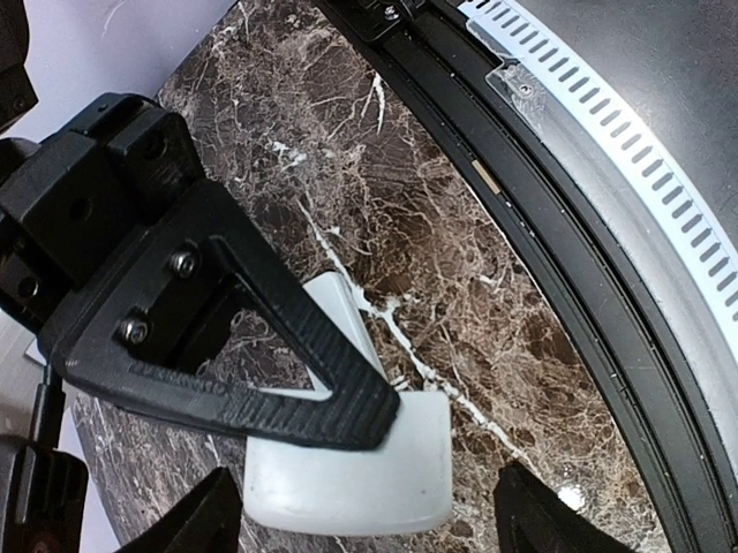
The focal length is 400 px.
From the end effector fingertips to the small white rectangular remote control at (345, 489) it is 14mm.
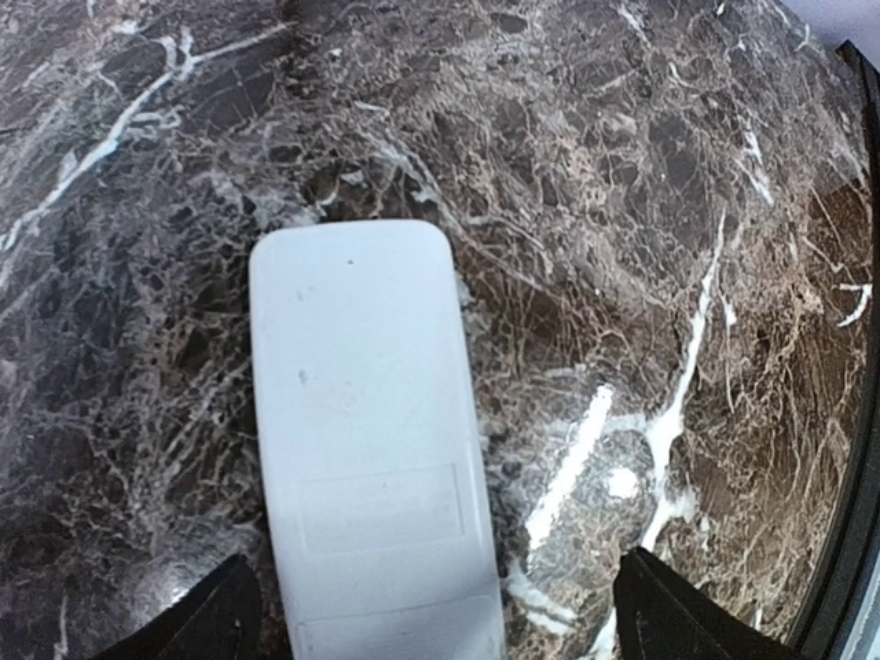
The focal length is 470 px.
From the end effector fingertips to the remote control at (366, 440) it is 37mm.
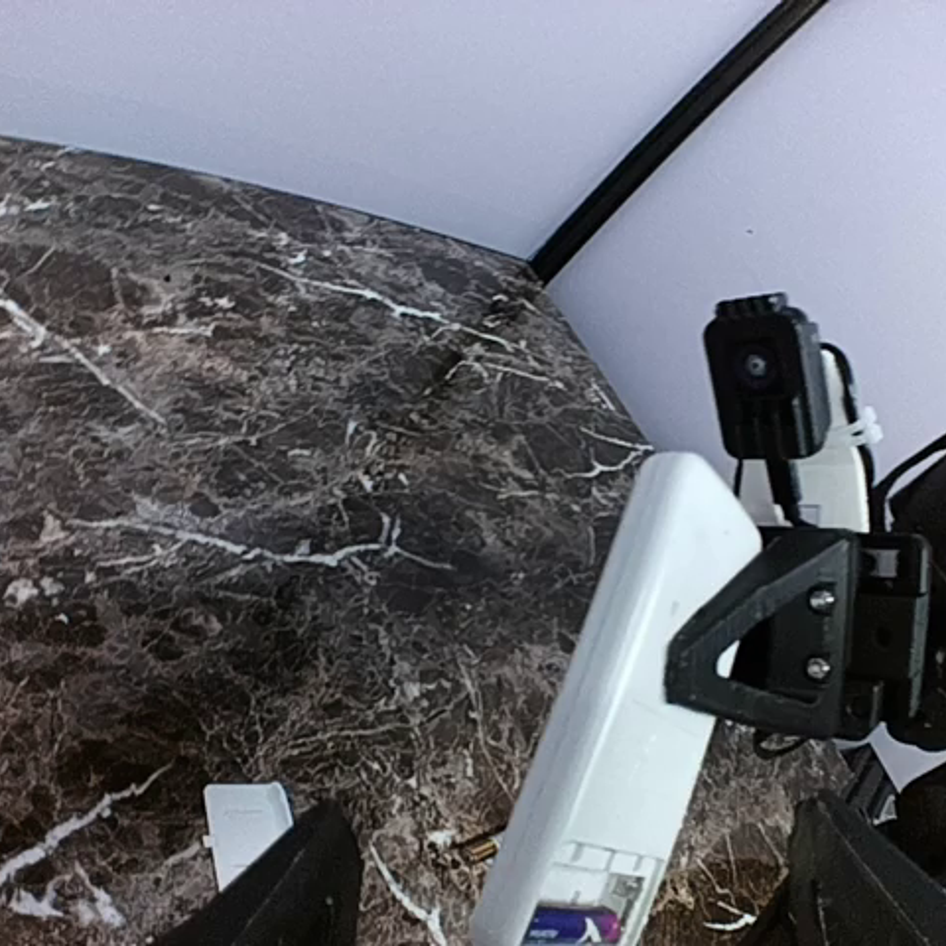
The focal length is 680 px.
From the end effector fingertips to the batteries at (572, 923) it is 63mm.
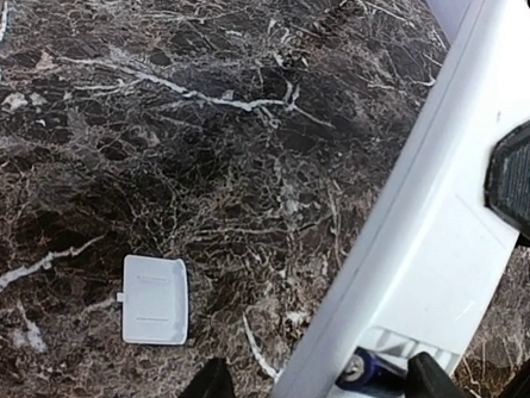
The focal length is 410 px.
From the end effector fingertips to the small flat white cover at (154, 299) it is 147mm.
